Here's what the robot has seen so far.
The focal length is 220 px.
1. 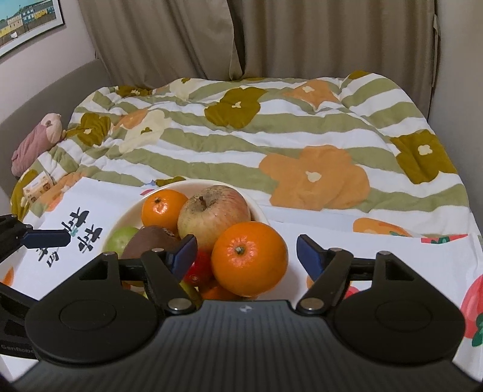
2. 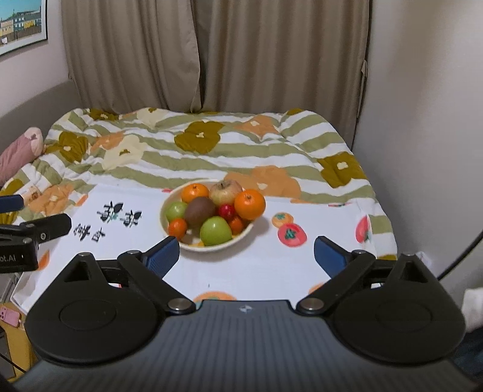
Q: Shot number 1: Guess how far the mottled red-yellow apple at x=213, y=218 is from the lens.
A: About 18.9 centimeters.
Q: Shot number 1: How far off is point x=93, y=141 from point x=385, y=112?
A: About 128.0 centimeters.
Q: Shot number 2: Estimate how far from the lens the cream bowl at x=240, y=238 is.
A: About 38.4 centimeters.
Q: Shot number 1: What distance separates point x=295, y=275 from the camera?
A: About 20.6 centimeters.
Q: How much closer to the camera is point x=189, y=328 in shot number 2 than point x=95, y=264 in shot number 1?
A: 2.5 centimeters.
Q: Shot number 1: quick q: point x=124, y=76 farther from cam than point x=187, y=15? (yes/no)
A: Yes.
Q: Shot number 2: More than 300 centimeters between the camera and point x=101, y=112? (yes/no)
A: No.
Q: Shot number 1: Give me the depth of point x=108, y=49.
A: About 118.6 centimeters.
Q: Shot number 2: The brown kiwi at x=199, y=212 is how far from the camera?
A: About 39.7 centimeters.
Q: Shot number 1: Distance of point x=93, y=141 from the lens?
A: About 90.9 centimeters.
